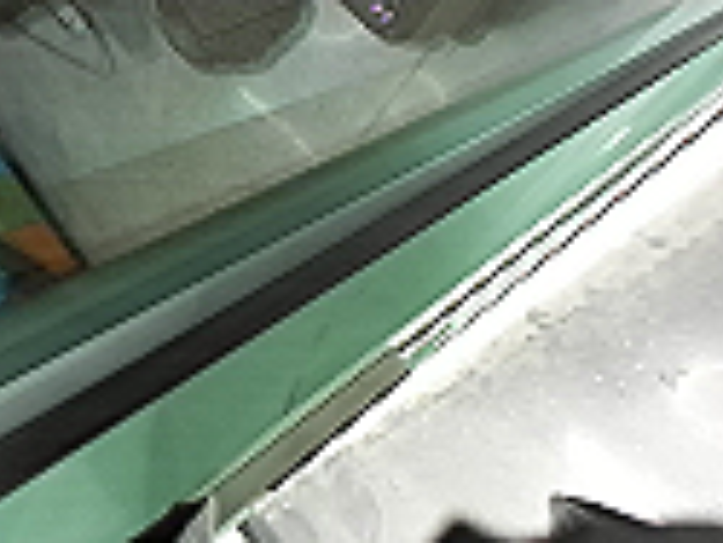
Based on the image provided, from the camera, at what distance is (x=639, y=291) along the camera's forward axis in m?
1.08

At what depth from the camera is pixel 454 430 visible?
166.9 cm

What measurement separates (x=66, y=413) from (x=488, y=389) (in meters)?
1.44

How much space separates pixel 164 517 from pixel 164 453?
0.06 meters

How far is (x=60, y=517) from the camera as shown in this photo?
0.15 meters

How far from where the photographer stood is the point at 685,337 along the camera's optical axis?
1.06m

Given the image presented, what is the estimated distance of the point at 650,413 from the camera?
1.18 meters

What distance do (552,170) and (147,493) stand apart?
18.2 centimetres

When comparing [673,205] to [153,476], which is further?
[673,205]

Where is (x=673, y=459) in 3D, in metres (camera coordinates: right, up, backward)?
(0.667, -0.406, -1.193)

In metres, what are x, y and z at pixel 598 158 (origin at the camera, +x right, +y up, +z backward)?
(0.087, 0.042, -0.202)

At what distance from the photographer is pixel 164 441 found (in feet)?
0.56

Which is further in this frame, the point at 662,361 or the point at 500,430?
the point at 500,430

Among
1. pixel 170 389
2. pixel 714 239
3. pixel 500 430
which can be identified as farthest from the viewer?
pixel 500 430

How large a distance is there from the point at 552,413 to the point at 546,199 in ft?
4.30

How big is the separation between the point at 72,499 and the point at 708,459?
1306mm

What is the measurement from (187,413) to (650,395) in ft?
3.97

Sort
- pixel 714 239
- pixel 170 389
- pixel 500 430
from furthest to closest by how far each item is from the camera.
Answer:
pixel 500 430, pixel 714 239, pixel 170 389

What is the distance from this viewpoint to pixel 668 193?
0.98 meters

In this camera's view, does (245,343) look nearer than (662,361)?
Yes

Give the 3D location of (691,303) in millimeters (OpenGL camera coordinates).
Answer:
(602, -59, -1023)

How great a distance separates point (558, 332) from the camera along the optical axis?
4.117 feet

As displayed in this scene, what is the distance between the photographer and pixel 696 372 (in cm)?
107.2
